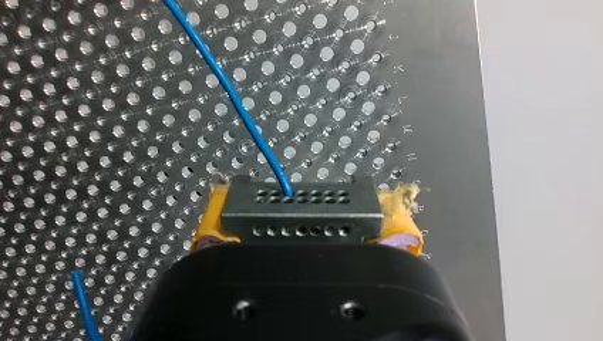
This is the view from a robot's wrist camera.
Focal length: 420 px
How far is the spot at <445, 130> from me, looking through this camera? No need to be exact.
0.29 meters

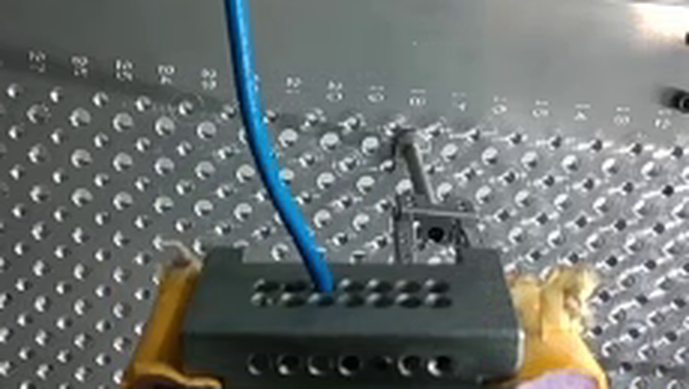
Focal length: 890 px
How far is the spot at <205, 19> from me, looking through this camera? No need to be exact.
0.42 meters

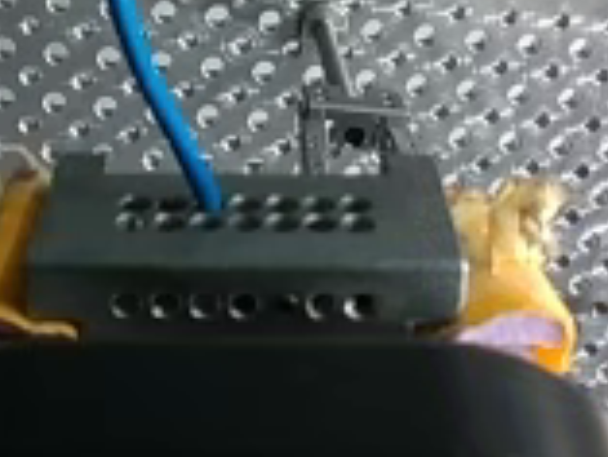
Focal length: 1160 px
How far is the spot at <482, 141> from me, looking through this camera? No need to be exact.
0.46 meters

